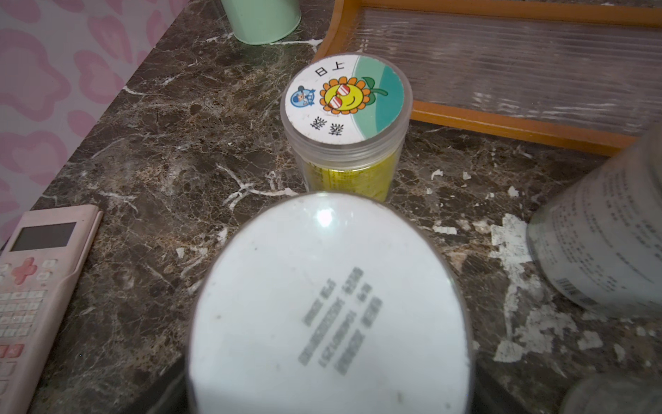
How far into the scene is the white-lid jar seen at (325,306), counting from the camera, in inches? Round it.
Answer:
Maybe 3 inches.
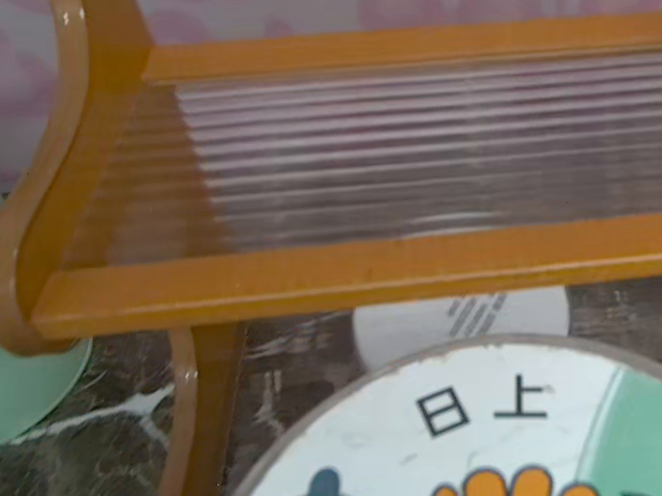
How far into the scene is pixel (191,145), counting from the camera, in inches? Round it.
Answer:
Maybe 11 inches.
